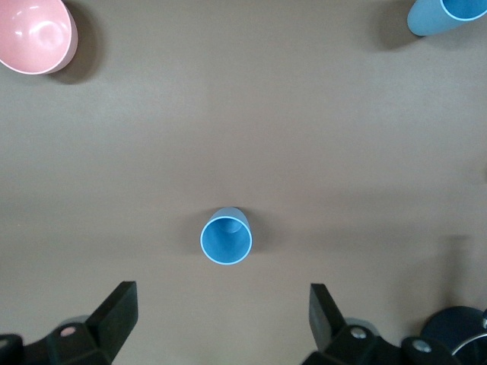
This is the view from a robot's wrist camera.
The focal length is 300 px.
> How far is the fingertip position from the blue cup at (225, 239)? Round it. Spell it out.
thirty-seven centimetres
